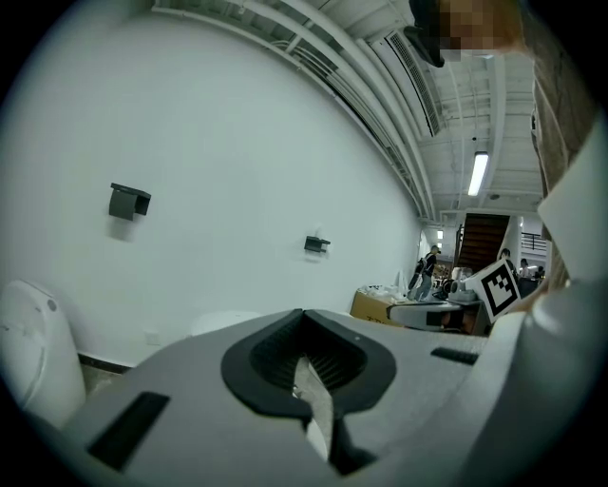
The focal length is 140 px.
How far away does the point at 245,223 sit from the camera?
789mm

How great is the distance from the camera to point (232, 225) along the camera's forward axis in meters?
0.745

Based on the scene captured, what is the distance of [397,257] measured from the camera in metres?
2.447

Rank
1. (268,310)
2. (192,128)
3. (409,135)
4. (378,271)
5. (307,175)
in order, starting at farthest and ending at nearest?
1. (378,271)
2. (409,135)
3. (307,175)
4. (268,310)
5. (192,128)

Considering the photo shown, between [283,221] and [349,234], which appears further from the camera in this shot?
[349,234]

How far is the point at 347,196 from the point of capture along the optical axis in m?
1.330

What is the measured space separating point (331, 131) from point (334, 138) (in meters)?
0.072

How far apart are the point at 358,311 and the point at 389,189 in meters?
1.856

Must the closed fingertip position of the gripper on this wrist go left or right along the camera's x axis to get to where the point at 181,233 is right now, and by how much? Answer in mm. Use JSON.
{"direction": "left", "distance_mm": 609}

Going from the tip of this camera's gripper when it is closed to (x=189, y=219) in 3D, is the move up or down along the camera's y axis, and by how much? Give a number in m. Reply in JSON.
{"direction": "up", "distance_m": 0.163}

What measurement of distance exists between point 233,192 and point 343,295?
1368 millimetres

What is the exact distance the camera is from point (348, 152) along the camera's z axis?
51.25 inches

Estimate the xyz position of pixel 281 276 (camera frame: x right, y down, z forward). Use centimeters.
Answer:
(-14.6, 24.3, 96.4)

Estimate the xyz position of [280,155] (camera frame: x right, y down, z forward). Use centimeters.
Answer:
(-14.8, -57.3, 87.5)

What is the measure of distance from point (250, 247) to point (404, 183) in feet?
9.154

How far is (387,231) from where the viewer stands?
6.584 ft

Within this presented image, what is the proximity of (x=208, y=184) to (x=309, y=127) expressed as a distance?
895 mm

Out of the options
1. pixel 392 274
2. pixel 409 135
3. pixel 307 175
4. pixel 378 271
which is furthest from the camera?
pixel 392 274

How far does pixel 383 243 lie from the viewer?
1.944m

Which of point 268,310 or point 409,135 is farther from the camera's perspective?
point 409,135

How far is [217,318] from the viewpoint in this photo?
1.696ft

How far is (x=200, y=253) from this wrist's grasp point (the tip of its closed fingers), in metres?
0.766

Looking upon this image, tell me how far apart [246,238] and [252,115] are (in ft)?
2.591

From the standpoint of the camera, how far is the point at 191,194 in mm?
599

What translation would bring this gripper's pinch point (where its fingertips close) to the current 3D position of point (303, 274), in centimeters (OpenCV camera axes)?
(-0.3, 20.2, 97.0)

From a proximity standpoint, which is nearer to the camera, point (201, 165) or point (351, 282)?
point (201, 165)

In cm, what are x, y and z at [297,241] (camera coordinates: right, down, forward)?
(-3.6, 0.1, 102.0)
